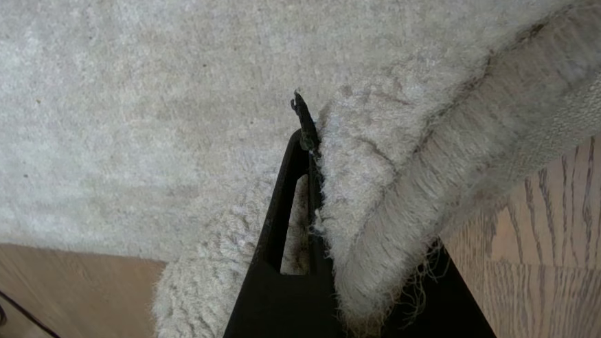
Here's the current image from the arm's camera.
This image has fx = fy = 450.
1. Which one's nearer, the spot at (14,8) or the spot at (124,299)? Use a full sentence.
Checking the spot at (14,8) against the spot at (124,299), the one with less depth is the spot at (14,8).
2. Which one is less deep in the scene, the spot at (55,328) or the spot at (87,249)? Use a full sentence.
Comparing the spot at (55,328) with the spot at (87,249), the nearer to the camera is the spot at (87,249).
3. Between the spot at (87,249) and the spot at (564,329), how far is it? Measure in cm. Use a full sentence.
The spot at (564,329) and the spot at (87,249) sit about 53.3 cm from each other.
